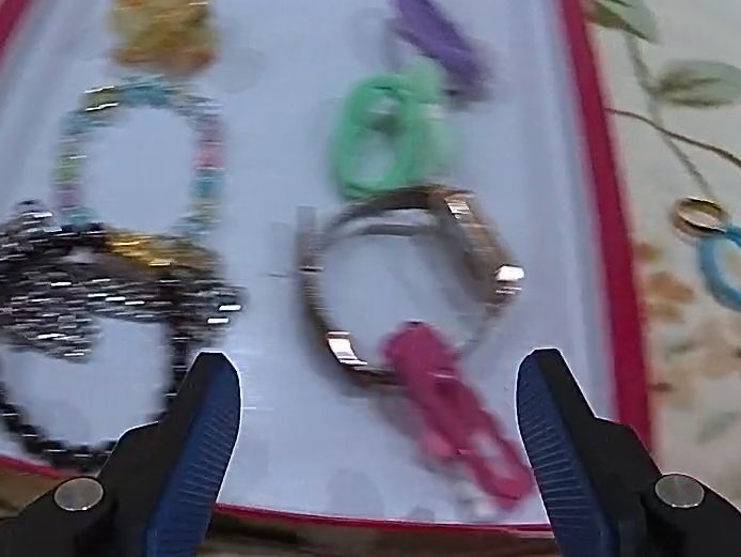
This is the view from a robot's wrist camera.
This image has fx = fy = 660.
[request] Looking at this photo, what's the depth of the purple clip @ (439,24) in millimetres?
[reply] Depth: 250 millimeters.
[request] Could you check which is nearer to the camera, the pink clip @ (455,411) or the watch?
[reply] The pink clip is nearer.
[request] Does the pink clip @ (455,411) measure less than 40 millimeters from side to side?
[reply] Yes.
[request] distance from camera to the red box in millimetres?
[reply] I'd estimate 237 millimeters.
